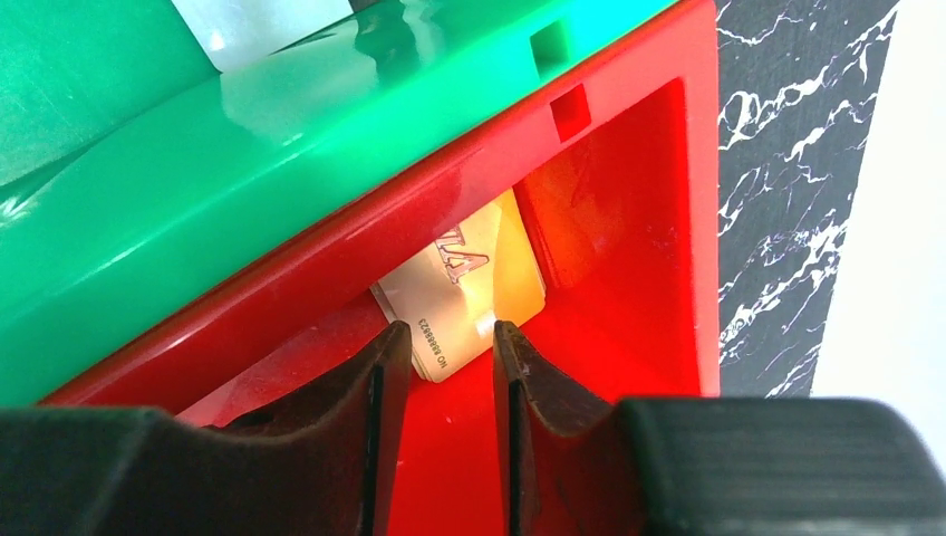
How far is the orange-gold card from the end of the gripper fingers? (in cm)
2.2
